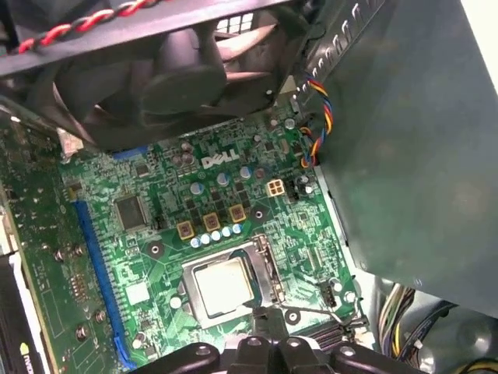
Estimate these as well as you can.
Prompt: Sweeping your eyes across from the right edge, would the green motherboard at (156, 234) be seen before or after the midpoint?
A. after
B. before
Response: A

Prompt: Which vertical edge of the picture, right or left, is furthest from the green motherboard at (156, 234)?
A. right
B. left
Response: A

